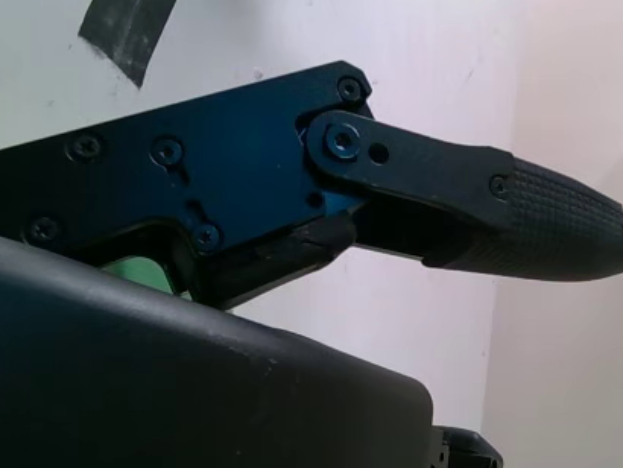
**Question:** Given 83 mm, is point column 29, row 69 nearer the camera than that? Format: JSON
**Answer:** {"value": false}

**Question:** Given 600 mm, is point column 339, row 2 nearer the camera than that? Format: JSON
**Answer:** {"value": true}

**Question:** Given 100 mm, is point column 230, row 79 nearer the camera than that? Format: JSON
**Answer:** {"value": false}

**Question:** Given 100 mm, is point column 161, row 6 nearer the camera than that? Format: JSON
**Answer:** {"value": false}

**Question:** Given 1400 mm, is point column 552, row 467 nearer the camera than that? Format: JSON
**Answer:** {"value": true}

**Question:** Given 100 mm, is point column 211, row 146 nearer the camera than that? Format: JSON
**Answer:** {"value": true}

